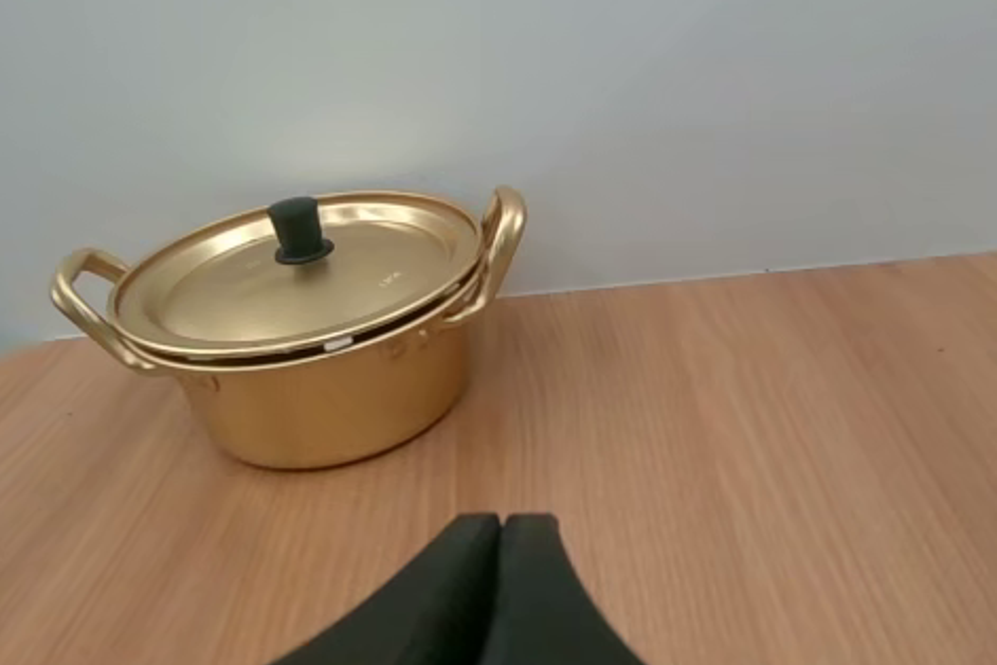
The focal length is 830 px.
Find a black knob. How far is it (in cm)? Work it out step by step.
Location: (295, 219)
Endpoints: (291, 200), (307, 262)
Size in pixels = √((307 - 291)² + (262 - 200)²) = 64 px
Real size ≈ 3.0 cm
Distance = focal length · real size / size in pixels = 830 · 3.0 / 64 = 38.9 cm
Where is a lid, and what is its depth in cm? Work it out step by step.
Location: (305, 272)
Endpoints: (114, 322), (476, 226)
Size in pixels = √((476 - 114)² + (322 - 226)²) = 375 px
Real size ≈ 16.6 cm
Distance = focal length · real size / size in pixels = 830 · 16.6 / 375 = 36.7 cm
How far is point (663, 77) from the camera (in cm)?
44.8
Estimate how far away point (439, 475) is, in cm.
36.1
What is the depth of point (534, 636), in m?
0.08
